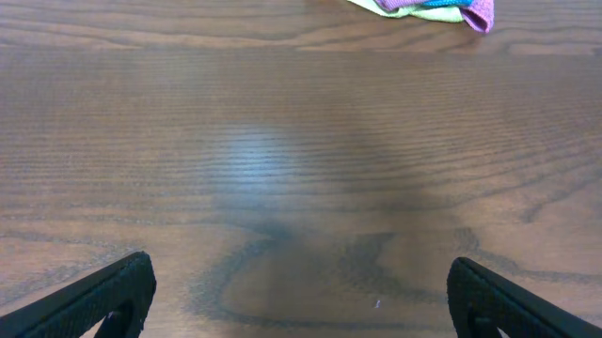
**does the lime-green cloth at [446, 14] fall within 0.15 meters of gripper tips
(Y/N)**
N.

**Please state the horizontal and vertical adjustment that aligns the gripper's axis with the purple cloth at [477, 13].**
0.180 meters to the right / 0.086 meters up.

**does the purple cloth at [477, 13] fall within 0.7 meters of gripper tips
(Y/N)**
Y.

